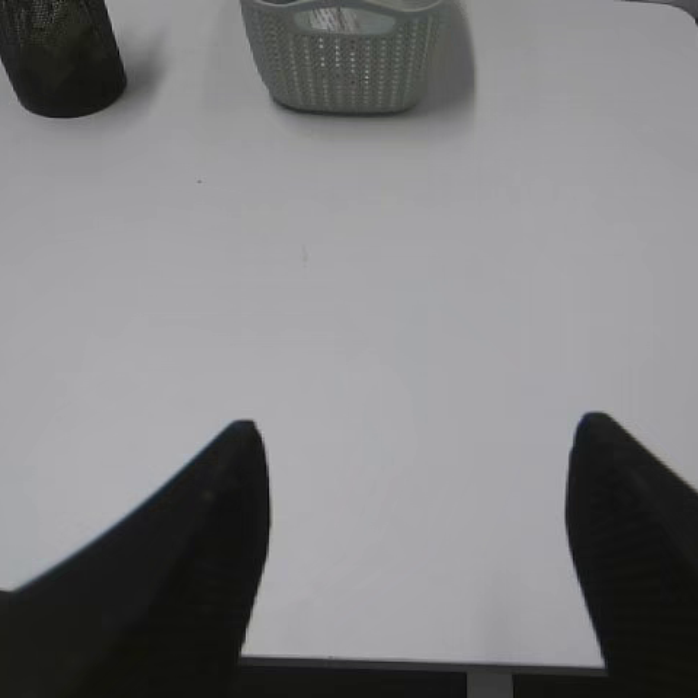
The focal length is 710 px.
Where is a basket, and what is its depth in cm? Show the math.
Location: (338, 57)
Opposite edges: (253, 56), (432, 56)
Size in pixels = 432 - 253 = 179 px
True size ≈ 12.7 cm
Depth = focal length * true size / size in pixels = 710 * 12.7 / 179 = 50.4 cm
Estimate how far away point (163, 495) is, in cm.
9.2
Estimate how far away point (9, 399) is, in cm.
37.6
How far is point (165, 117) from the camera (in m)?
0.525
